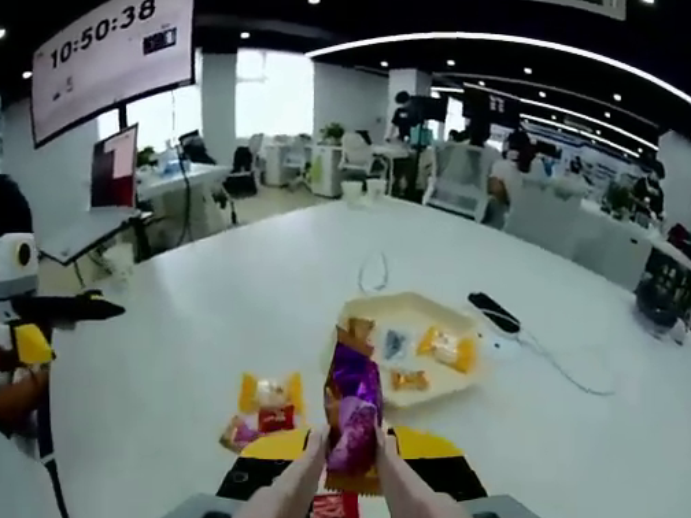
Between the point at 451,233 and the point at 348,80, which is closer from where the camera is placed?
the point at 451,233

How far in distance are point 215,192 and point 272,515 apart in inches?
98.77

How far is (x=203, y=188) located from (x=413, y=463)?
8.231ft

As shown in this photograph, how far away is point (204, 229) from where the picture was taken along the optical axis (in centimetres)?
249.7

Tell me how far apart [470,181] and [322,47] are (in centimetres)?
427.5

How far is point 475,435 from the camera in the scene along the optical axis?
0.252m

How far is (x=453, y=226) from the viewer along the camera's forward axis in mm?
878

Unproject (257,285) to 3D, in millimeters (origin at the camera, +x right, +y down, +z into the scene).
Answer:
(-164, 47, 520)

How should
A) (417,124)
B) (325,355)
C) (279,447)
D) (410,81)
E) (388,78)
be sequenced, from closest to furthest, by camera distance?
(279,447), (325,355), (417,124), (410,81), (388,78)

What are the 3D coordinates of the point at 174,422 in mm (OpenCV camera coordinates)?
(-197, 179, 249)

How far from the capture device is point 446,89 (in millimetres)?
5651

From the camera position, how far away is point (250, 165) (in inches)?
92.28

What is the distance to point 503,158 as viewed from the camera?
1815mm

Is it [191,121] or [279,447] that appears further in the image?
[191,121]

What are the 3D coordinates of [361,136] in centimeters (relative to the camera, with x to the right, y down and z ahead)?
(17.8, -146.4, 323.3)

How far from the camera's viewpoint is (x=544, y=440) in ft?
0.753

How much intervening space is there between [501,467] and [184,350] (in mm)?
432

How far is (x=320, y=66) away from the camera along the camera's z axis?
4.930 meters

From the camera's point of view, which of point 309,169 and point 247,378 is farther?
point 309,169

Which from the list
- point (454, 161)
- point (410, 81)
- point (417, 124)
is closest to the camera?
point (454, 161)

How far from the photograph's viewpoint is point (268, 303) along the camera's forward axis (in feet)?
1.542

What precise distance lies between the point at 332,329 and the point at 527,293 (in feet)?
1.372

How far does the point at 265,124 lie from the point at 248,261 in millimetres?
4984
